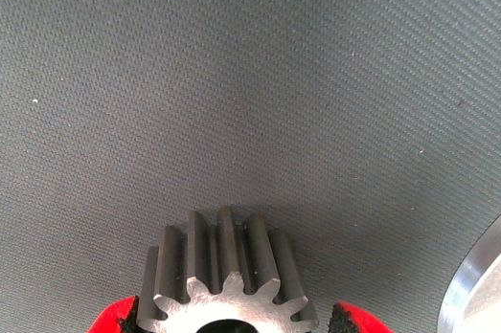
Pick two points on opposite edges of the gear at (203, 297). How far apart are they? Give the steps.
Actual size ≈ 3.7 cm
Edge pixels: (140, 296), (308, 301)
Apparent size = sqrt((308 - 140)^2 + (301 - 296)^2) = 168 px
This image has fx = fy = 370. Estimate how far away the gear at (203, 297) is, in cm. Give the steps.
Distance from the camera = focal length * actual size / apparent size = 370 * 3.7 / 168 = 8.1 cm
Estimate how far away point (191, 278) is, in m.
0.07
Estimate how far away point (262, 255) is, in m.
0.08
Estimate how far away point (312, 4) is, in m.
0.07
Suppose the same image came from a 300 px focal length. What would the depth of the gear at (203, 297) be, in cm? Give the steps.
Distance from the camera = focal length * actual size / apparent size = 300 * 3.7 / 168 = 6.6 cm
